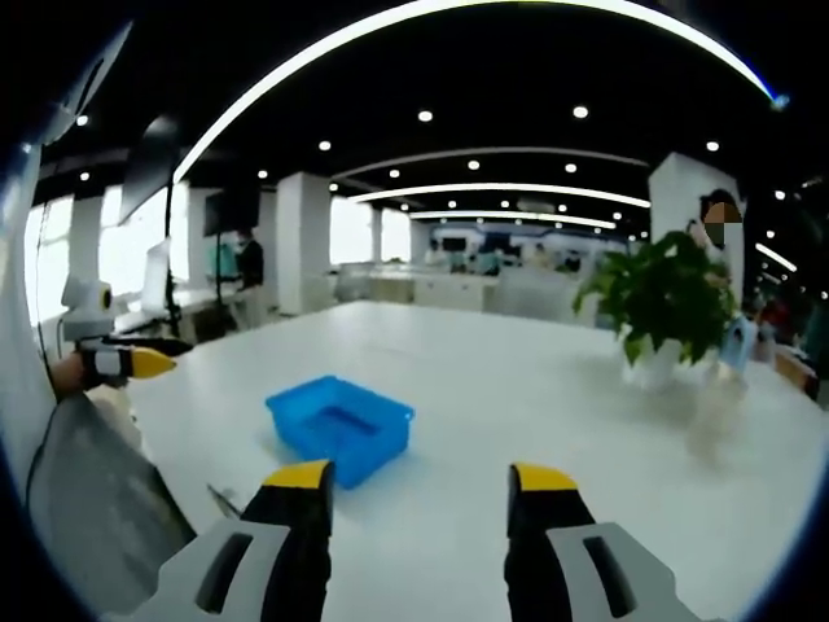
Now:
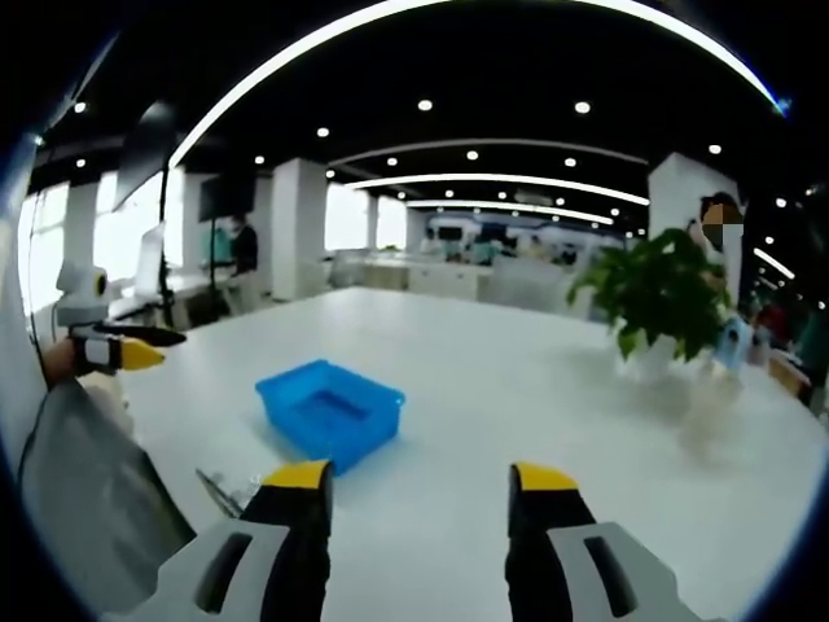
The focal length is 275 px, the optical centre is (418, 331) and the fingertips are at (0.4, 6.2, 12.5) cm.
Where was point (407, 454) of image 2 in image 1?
[416, 468]
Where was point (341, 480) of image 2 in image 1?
[349, 492]
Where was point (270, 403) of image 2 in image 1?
[279, 419]
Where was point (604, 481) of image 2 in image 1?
[610, 489]
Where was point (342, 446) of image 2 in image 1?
[352, 461]
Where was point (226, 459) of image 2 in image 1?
[236, 475]
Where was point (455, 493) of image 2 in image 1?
[462, 504]
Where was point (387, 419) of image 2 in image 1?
[397, 434]
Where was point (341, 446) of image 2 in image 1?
[351, 461]
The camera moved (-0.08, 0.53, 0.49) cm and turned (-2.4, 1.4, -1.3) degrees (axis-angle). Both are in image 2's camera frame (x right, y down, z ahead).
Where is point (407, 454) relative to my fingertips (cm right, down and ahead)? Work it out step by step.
Match in image 1: (416, 468)
Lens distortion: small
With the camera's turn undone = (416, 468) rotated by (2.4, -1.4, 1.3) degrees = (406, 454)
Parallax in x = 406 - 407 = -1 px, too small to triangulate
Depth ~ 29.5 cm
Right of the camera ~ -1.3 cm
Down from the camera ~ 14.1 cm
Offset = (right, down, depth) - fingertips = (-1.3, 14.1, 29.5) - (0.4, 6.2, 12.5) = (-1.7, 7.9, 17.0) cm
Between the fingers? no
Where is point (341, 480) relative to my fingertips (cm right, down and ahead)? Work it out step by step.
Match in image 1: (349, 492)
Lens distortion: too large to triangulate
Depth ~ 24.7 cm
Right of the camera ~ -8.0 cm
Down from the camera ~ 15.3 cm
Offset = (right, down, depth) - fingertips = (-8.0, 15.3, 24.7) - (0.4, 6.2, 12.5) = (-8.4, 9.1, 12.2) cm
Between the fingers? no
